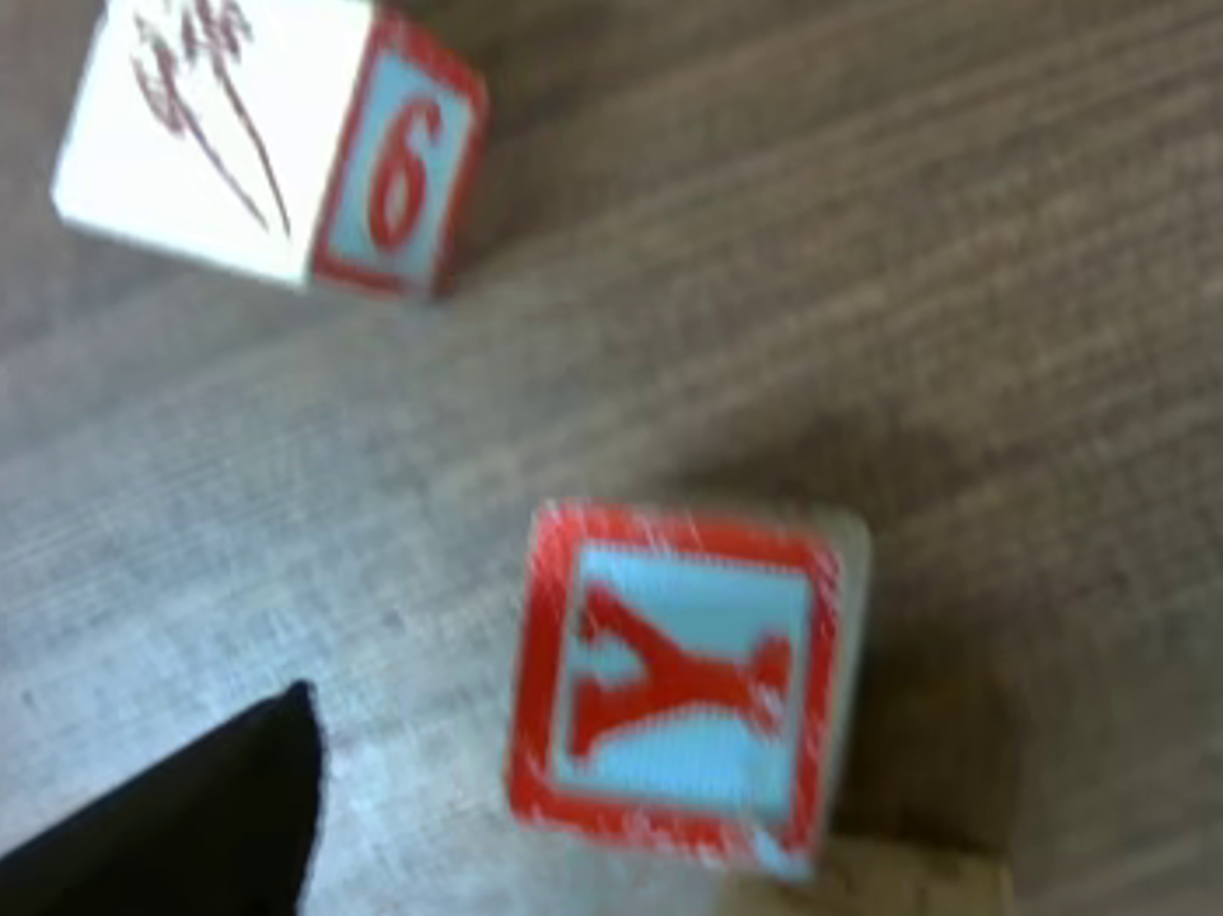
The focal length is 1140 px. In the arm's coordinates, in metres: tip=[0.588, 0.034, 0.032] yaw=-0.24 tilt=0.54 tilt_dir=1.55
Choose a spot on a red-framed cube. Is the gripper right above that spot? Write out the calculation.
Red-framed cube: at (693, 603)
Going straight down, the gripper lands at: (796, 718)
Error right in the picture ≈ -0.010 m
Error up in the picture ≈ 0.011 m
Picture right, in the arm's axes = (cos(yaw), sin(yaw)) = (cos(-0.24), sin(-0.24)) = (0.971, -0.238)
Picture up, in the arm's axes = (-sin(yaw), cos(yaw)) = (0.238, 0.971)
Move = error right × picture right + error up × picture up = -0.010 × (0.971, -0.238) + 0.011 × (0.238, 0.971) = (-0.007, 0.013) m
Goal = tip + move = (0.588, 0.034) + (-0.007, 0.013) = (0.581, 0.047) m
Length of the move = √((-0.007)² + 0.013²) = 0.015 m
Lined up (within 0.02 m)? 0.015 < 0.02, so yes
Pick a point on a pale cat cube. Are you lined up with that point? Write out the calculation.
Pale cat cube: at (281, 117)
Going straight down, the gripper lands at: (796, 718)
Error right in the picture ≈ -0.053 m
Error up in the picture ≈ 0.059 m
Picture right, in the arm's axes = (cos(yaw), sin(yaw)) = (cos(-0.24), sin(-0.24)) = (0.971, -0.238)
Picture up, in the arm's axes = (-sin(yaw), cos(yaw)) = (0.238, 0.971)
Move = error right × picture right + error up × picture up = -0.053 × (0.971, -0.238) + 0.059 × (0.238, 0.971) = (-0.037, 0.070) m
Goal = tip + move = (0.588, 0.034) + (-0.037, 0.070) = (0.551, 0.104) m
Length of the move = √((-0.037)² + 0.070²) = 0.079 m
Lined up (within 0.02 m)? 0.079 ≥ 0.02, so no
